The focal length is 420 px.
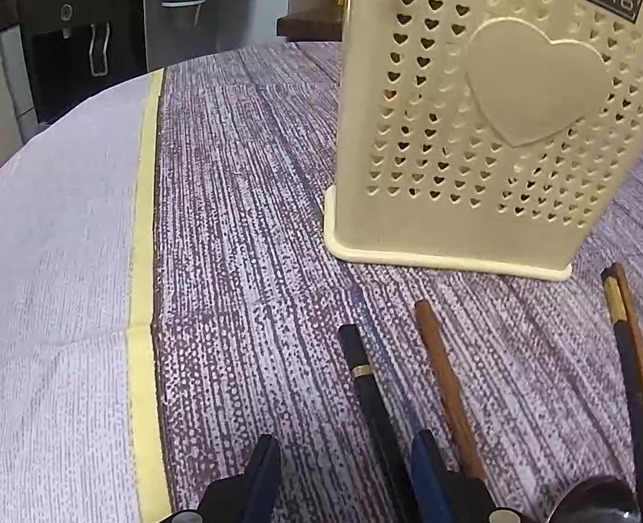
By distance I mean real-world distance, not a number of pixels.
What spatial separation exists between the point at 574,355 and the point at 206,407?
0.510ft

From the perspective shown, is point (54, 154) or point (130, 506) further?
point (54, 154)

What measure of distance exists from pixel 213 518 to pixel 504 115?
0.15 metres

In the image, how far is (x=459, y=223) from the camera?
0.582 ft

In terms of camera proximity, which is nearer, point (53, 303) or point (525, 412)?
point (525, 412)

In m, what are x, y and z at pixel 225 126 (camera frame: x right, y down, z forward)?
(-0.070, -0.100, 0.290)

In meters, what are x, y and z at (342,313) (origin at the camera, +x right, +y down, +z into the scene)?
(0.009, 0.021, 0.168)

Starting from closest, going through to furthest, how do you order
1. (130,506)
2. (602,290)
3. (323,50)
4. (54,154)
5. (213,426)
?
(130,506) → (213,426) → (602,290) → (54,154) → (323,50)

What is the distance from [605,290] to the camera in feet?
0.63

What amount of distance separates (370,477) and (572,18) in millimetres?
170

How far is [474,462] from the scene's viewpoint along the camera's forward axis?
12.0 cm

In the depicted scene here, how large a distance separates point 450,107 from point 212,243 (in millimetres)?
122

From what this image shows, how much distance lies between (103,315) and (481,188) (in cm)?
16.7

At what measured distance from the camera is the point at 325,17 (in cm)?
72.6

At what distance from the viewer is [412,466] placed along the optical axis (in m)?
0.10

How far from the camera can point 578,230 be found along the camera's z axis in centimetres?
17.3

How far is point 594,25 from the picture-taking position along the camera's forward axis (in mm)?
105

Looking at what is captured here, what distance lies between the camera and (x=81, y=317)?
6.24 inches

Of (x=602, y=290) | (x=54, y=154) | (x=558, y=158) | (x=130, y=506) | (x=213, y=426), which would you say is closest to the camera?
(x=130, y=506)

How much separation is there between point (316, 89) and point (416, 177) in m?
0.23

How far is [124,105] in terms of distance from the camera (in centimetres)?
32.3

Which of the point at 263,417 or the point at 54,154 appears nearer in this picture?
the point at 263,417

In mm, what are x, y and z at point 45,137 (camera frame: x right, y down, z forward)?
(-235, -117, 290)
